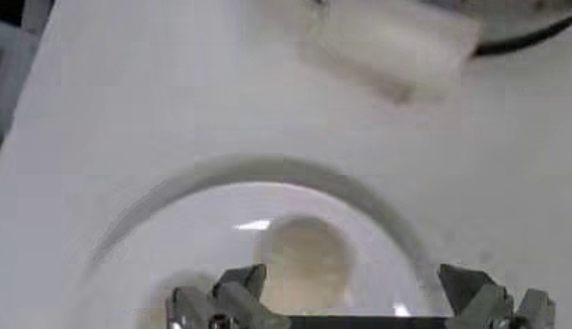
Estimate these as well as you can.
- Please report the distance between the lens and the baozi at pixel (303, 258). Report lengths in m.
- 0.386 meters
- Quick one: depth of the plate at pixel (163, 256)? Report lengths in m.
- 0.374 meters
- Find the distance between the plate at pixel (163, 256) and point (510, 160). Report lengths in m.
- 0.317 meters
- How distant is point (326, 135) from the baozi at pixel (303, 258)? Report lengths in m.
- 0.109 meters
